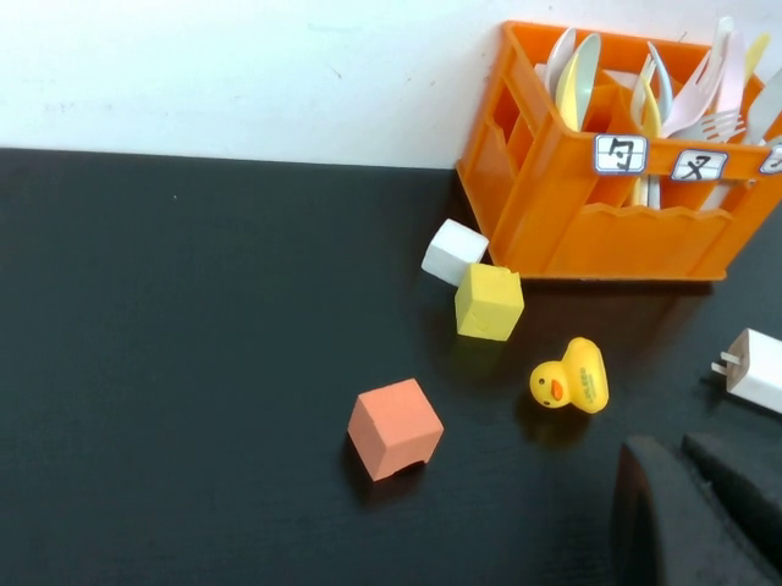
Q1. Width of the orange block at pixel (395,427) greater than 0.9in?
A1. Yes.

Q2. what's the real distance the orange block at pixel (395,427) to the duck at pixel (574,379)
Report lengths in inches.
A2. 5.4in.

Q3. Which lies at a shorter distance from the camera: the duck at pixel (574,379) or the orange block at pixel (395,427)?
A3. The orange block.

